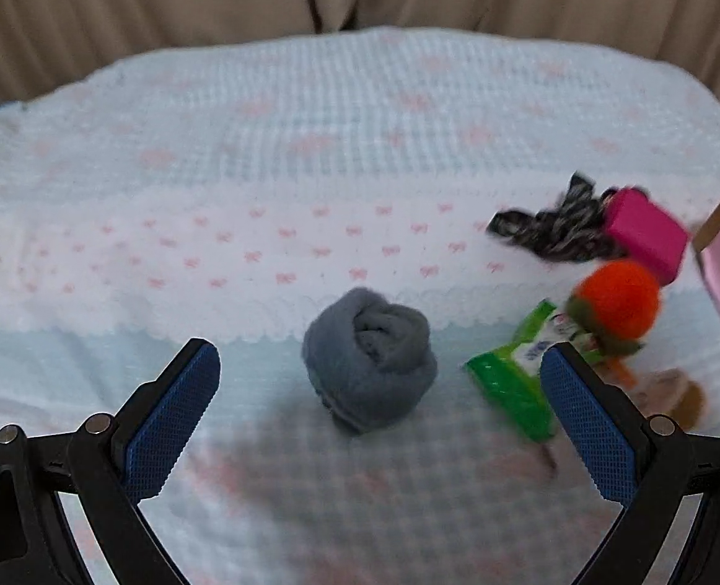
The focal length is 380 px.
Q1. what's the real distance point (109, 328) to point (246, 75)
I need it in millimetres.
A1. ~418 millimetres.

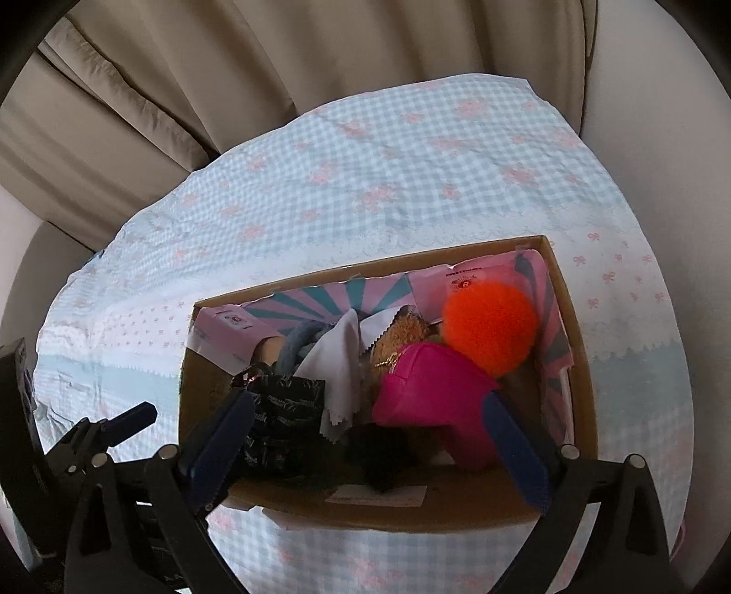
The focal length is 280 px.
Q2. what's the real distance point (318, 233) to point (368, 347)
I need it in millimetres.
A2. ~187 millimetres.

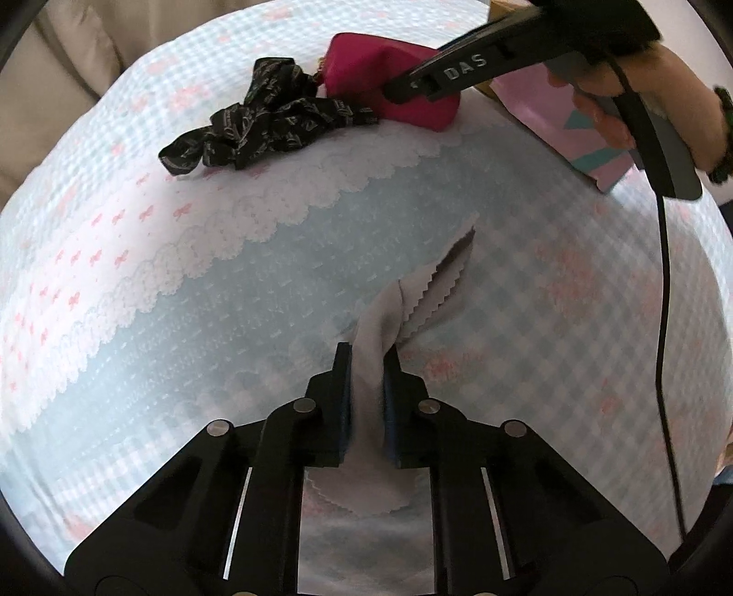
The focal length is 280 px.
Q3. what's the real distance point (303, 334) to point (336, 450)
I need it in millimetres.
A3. ~69 millimetres.

